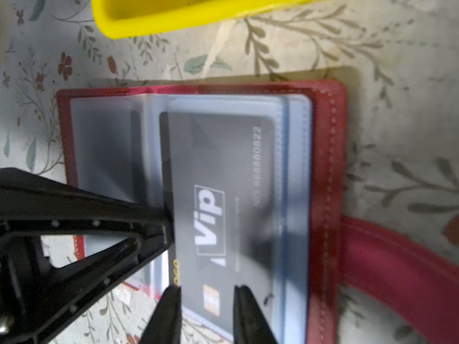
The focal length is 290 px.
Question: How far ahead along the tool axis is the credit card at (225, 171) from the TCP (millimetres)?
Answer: ~29 millimetres

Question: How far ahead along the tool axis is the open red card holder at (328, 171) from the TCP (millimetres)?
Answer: ~16 millimetres

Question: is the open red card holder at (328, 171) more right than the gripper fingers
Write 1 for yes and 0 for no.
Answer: 1

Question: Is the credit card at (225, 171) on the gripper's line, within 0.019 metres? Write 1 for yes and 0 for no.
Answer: 0

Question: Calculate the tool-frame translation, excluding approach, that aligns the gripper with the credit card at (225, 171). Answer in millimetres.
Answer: right by 5 millimetres and up by 30 millimetres

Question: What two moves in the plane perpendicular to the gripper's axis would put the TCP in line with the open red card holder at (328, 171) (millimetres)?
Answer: right by 37 millimetres and up by 37 millimetres

